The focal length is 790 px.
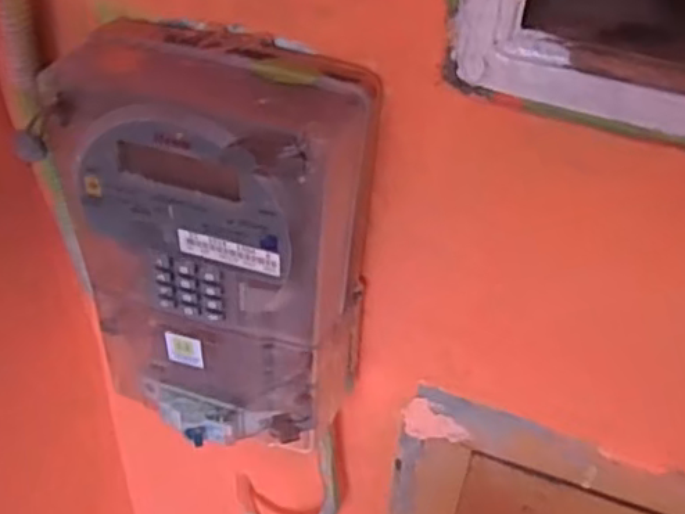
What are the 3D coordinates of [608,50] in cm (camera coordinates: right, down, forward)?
(10.6, -8.3, 31.3)

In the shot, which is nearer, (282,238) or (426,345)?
(282,238)

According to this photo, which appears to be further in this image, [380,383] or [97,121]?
[380,383]

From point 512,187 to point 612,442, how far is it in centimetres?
17.2

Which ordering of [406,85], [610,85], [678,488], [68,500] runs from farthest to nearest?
[68,500] > [678,488] > [406,85] > [610,85]

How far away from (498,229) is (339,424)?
0.700 ft

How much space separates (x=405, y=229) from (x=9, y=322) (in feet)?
0.85

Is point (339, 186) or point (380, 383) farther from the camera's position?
point (380, 383)

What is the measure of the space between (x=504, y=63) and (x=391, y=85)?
5.1 cm

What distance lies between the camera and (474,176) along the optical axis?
1.174 ft

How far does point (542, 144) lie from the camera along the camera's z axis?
33.7 cm

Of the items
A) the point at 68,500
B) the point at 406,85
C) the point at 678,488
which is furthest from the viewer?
the point at 68,500

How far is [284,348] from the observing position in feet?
1.26

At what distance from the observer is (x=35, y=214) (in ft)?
1.48

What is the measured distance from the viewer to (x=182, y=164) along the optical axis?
33.0cm

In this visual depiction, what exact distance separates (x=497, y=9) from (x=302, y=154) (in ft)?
0.32

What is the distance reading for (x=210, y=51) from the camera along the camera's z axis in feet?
1.13

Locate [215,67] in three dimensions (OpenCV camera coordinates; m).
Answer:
(-0.054, -0.081, 0.337)

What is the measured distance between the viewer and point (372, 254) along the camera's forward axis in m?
0.41

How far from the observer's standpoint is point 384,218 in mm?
392

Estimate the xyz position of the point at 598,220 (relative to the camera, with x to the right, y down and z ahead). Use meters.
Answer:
(0.115, -0.016, 0.351)

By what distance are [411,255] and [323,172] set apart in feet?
0.33

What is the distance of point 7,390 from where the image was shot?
0.52m
